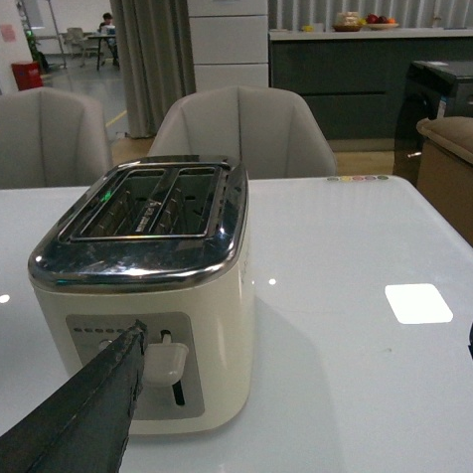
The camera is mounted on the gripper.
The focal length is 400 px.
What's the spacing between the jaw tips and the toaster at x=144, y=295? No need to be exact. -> 0.17 metres
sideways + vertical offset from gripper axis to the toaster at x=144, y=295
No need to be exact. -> 0.08 metres to the left / 0.08 metres down
